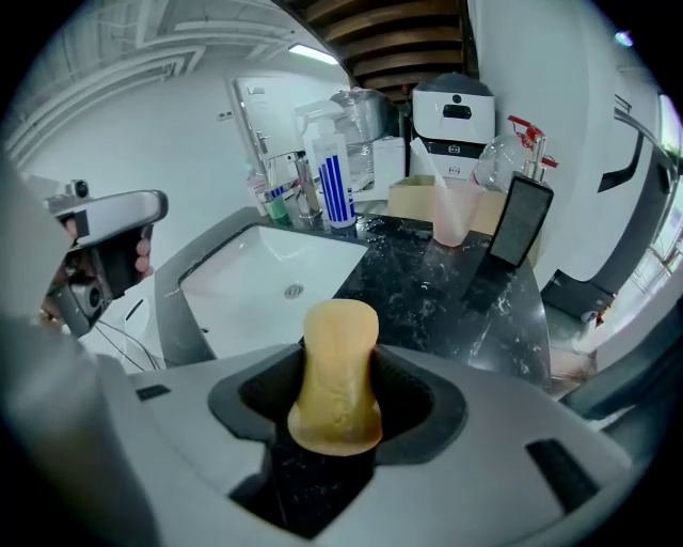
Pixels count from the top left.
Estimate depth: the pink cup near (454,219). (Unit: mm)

Around 224 mm.

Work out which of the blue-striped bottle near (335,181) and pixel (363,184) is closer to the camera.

Closer: the blue-striped bottle near (335,181)

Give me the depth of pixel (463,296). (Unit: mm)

Its depth is about 179 mm.

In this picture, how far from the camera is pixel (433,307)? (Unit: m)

Depth: 0.179 m.

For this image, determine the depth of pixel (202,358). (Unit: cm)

Pixel (202,358) sits about 17.5 cm away.

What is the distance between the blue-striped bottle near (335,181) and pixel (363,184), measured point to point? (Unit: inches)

roughly 32.8 in

